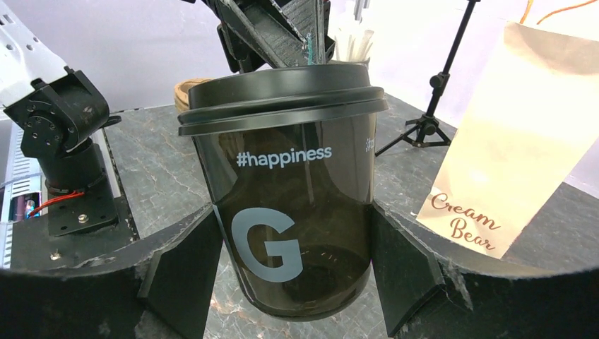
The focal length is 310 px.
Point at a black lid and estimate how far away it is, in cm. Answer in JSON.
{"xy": [281, 97], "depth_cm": 9.4}
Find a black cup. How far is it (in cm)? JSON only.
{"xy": [280, 123], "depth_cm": 9.3}
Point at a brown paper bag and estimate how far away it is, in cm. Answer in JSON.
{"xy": [527, 133], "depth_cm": 30.5}
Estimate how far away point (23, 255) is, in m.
0.33
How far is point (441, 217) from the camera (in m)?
0.41
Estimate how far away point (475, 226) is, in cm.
38.5
